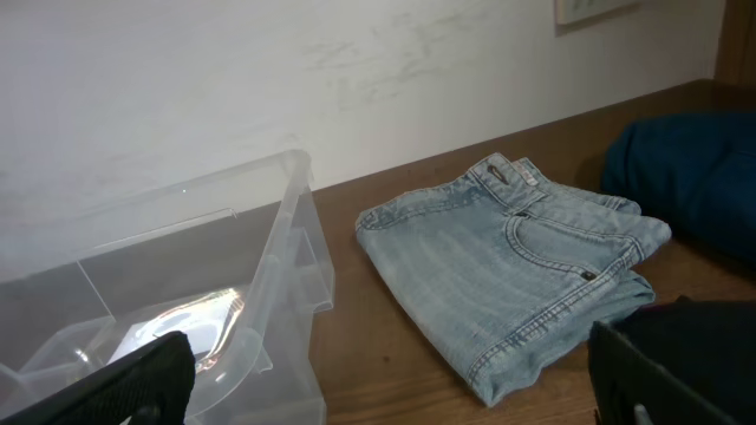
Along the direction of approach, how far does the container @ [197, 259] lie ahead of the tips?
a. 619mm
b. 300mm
b. 300mm
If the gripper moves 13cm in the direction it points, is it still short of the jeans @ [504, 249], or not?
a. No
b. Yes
b. Yes
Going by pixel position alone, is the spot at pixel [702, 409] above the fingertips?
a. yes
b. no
b. no
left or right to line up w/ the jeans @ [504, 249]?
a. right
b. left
a. right
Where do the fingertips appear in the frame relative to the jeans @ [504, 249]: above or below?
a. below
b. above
a. below
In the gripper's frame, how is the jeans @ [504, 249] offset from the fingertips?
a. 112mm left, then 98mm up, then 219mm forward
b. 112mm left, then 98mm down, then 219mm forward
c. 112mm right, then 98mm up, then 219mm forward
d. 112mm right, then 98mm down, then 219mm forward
d. 112mm right, then 98mm down, then 219mm forward
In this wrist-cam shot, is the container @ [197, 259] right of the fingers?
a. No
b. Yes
a. No
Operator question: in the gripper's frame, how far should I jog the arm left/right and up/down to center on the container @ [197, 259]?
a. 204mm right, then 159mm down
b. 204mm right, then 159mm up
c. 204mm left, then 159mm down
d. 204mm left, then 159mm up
c. 204mm left, then 159mm down
